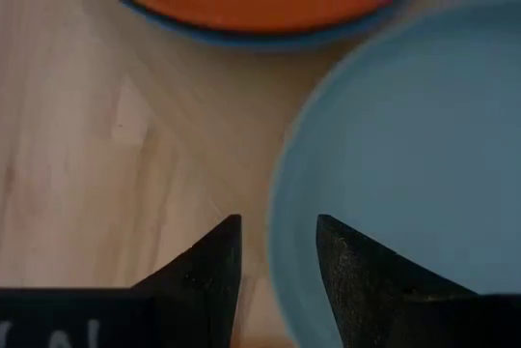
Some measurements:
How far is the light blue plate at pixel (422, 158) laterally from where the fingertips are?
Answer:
I'd say 3.0in to the right.
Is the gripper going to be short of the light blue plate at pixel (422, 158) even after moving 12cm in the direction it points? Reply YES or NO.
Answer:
NO
